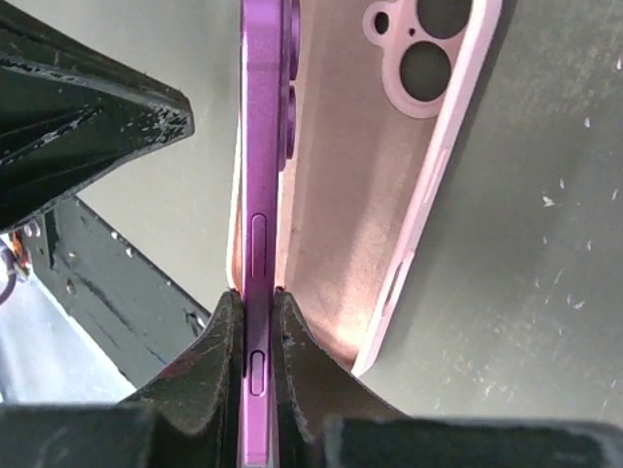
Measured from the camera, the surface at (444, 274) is 6.6 in away.
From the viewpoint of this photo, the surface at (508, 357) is 6.4 in away.
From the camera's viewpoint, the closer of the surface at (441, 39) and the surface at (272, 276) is the surface at (272, 276).
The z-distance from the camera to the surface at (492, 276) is 6.2 in.
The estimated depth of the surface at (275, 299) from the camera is 5.2 in.
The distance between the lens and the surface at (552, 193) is 5.4 in.
